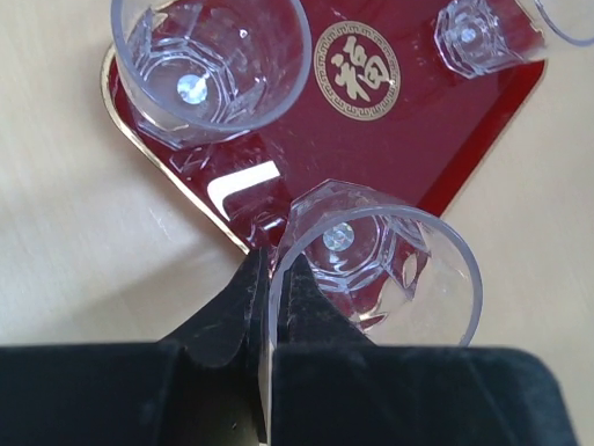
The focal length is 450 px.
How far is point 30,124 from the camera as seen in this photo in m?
0.18

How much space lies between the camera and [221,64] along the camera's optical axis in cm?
19.5

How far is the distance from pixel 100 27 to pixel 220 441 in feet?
0.62

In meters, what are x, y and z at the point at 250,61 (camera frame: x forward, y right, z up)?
(0.180, -0.019, 0.065)

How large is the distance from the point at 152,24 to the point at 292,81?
0.07m

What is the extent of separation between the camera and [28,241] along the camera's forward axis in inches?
6.92

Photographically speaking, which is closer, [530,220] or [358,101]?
[358,101]

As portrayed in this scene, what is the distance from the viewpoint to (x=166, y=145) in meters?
0.19

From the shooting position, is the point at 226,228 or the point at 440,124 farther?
the point at 440,124

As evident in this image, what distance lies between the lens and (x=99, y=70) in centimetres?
18.9

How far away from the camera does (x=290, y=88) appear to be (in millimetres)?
149

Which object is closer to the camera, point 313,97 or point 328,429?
point 328,429

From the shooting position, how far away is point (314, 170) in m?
0.23

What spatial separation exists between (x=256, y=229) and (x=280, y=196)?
0.02m

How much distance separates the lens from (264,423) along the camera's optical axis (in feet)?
0.25

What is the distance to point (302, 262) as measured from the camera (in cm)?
13.2

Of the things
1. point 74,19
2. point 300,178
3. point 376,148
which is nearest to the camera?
point 74,19

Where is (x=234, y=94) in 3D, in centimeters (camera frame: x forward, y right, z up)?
(19.7, -2.7, 5.6)

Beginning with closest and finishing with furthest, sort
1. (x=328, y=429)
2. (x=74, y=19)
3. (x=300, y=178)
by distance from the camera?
(x=328, y=429)
(x=74, y=19)
(x=300, y=178)

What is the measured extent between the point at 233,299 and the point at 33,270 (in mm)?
116

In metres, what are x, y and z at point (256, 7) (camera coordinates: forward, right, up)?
(0.161, -0.015, 0.078)

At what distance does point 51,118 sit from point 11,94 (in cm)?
1.7

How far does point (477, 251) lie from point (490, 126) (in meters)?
0.08
